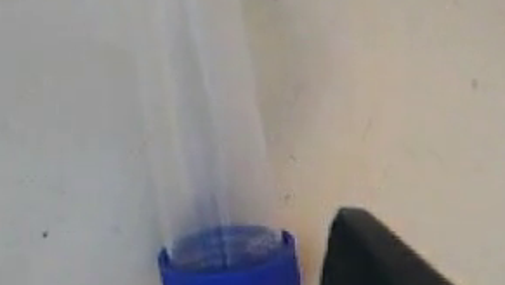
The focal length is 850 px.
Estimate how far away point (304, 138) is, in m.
0.22
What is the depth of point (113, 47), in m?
0.22
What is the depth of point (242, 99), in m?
0.22
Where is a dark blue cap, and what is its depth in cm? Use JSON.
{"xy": [231, 275], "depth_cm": 20.2}
